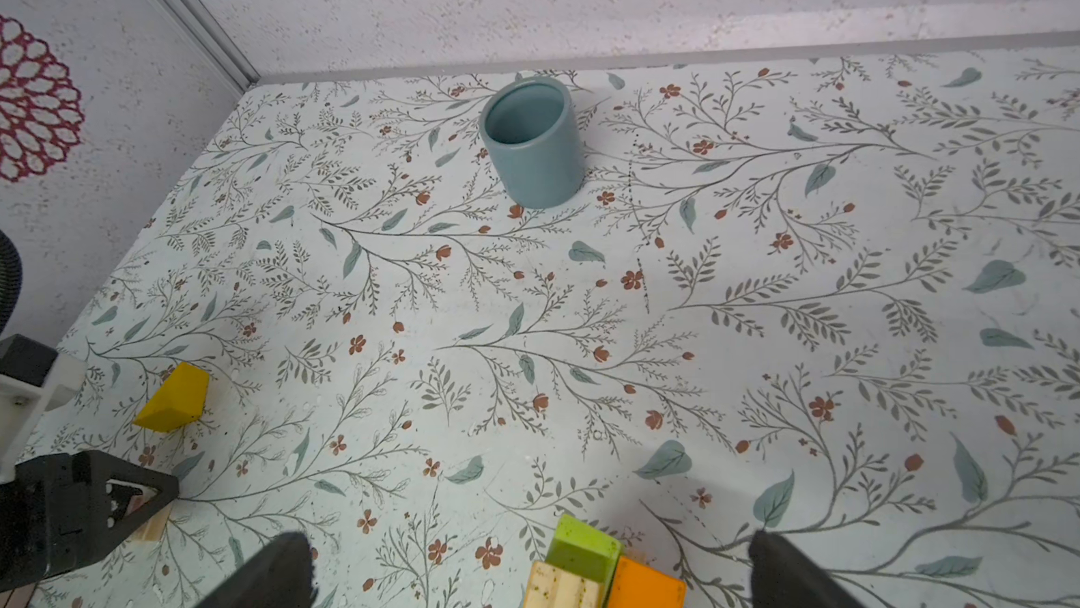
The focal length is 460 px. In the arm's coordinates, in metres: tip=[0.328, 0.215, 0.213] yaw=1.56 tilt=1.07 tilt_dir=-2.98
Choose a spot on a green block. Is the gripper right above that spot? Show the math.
Green block: at (584, 553)
Where the gripper would land: (619, 589)
Error right in the image ≈ -0.014 m
Error up in the image ≈ 0.013 m
Image right, in the arm's axes = (cos(yaw), sin(yaw)) = (cos(1.56), sin(1.56)) = (0.011, 1.000)
Image up, in the arm's axes = (-sin(yaw), cos(yaw)) = (-1.000, 0.011)
Move = error right × image right + error up × image up = -0.014 × (0.011, 1.000) + 0.013 × (-1.000, 0.011) = (-0.013, -0.014) m
Target = tip + move = (0.328, 0.215) + (-0.013, -0.014) = (0.315, 0.201) m
Distance to move = √((-0.013)² + (-0.014)²) = 0.019 m
Lined up (within 0.02 m)? 0.019 < 0.02, so yes
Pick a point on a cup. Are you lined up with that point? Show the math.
Cup: at (530, 120)
Where the gripper would land: (619, 589)
Error right in the image ≈ -0.042 m
Error up in the image ≈ 0.325 m
Image right, in the arm's axes = (cos(yaw), sin(yaw)) = (cos(1.56), sin(1.56)) = (0.011, 1.000)
Image up, in the arm's axes = (-sin(yaw), cos(yaw)) = (-1.000, 0.011)
Move = error right × image right + error up × image up = -0.042 × (0.011, 1.000) + 0.325 × (-1.000, 0.011) = (-0.325, -0.038) m
Target = tip + move = (0.328, 0.215) + (-0.325, -0.038) = (0.003, 0.177) m
Distance to move = √((-0.325)² + (-0.038)²) = 0.327 m
Lined up (within 0.02 m)? 0.327 ≥ 0.02, so no
